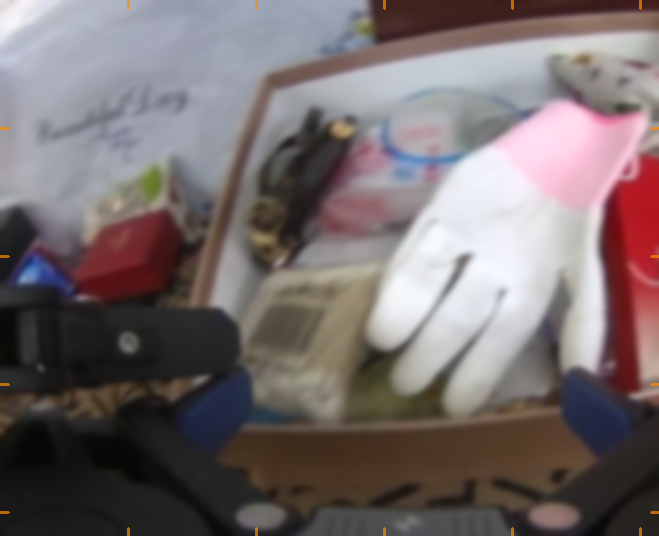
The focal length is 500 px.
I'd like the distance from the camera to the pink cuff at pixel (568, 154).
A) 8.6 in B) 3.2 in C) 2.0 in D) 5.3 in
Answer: A)
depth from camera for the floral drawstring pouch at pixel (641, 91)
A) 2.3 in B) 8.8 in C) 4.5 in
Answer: B)
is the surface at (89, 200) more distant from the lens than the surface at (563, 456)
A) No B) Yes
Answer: B)
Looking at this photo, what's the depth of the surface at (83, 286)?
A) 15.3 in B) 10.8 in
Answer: A)
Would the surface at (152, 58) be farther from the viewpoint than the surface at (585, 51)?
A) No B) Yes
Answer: B)
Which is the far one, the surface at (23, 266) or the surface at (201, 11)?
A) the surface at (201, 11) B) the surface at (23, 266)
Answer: B)
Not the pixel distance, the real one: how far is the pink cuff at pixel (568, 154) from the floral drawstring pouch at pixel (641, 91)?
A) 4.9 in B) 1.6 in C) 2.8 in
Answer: C)
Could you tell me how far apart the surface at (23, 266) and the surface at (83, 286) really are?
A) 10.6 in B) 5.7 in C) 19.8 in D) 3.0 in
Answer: B)
